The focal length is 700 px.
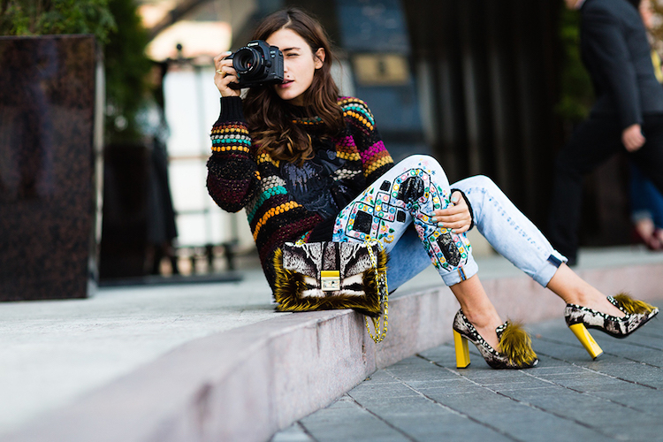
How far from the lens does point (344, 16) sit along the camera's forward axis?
8477 millimetres

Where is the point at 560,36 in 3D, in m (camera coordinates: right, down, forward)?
(2.57, -2.07, 7.86)

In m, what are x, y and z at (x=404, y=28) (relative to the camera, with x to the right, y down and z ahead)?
(0.90, -2.37, 8.61)

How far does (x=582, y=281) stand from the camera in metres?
2.29

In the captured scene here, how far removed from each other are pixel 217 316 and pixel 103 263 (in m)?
4.03

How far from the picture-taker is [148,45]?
297 inches

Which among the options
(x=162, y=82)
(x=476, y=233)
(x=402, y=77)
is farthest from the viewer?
(x=402, y=77)

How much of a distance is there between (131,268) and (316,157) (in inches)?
155

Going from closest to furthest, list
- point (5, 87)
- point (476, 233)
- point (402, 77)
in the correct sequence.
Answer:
point (5, 87)
point (476, 233)
point (402, 77)

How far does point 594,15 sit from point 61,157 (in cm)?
289

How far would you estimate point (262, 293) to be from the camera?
3.44m

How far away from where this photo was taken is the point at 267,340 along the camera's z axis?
1538 millimetres

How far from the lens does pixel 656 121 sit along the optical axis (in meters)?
3.73

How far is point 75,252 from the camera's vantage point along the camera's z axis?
3480mm

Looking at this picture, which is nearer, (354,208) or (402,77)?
(354,208)

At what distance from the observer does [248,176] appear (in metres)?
2.21

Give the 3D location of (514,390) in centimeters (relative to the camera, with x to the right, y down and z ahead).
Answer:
(52, 48, 197)

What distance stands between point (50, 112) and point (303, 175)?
5.64 ft

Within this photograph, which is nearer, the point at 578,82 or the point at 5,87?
the point at 5,87

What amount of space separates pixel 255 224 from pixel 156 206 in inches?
143

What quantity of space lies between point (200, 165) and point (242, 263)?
1486mm

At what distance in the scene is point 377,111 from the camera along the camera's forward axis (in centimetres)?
812

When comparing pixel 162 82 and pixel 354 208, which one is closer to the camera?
pixel 354 208
